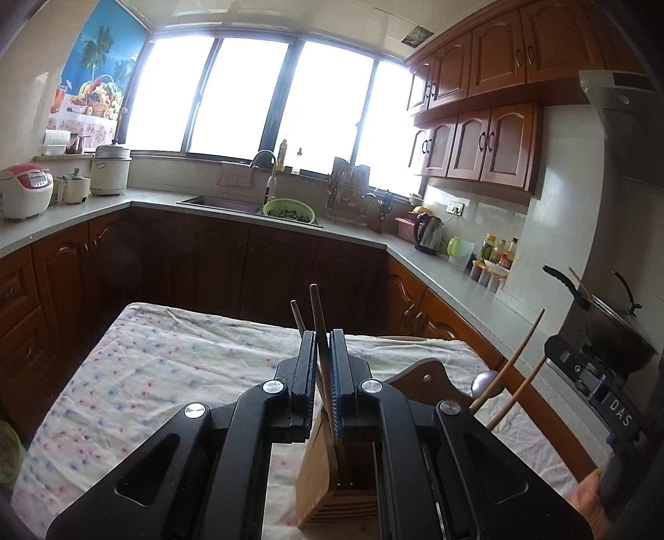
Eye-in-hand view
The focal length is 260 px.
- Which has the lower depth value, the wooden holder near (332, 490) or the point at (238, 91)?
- the wooden holder near (332, 490)
